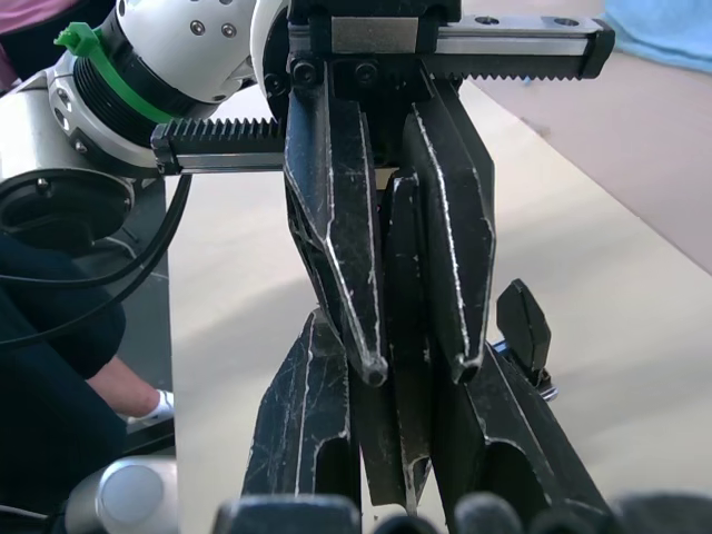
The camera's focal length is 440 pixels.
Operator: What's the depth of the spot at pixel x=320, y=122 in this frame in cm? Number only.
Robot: 8.3
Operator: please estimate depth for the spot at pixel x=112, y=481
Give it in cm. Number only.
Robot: 40.2
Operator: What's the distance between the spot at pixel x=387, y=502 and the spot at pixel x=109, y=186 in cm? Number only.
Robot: 20.9
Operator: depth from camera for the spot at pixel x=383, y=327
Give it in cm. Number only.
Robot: 6.2
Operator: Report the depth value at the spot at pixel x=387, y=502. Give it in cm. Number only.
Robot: 8.6
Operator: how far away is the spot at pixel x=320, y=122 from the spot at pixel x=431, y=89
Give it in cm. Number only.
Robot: 2.8
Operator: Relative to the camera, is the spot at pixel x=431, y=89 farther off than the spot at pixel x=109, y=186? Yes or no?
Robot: No
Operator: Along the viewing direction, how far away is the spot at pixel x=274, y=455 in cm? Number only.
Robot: 5.8
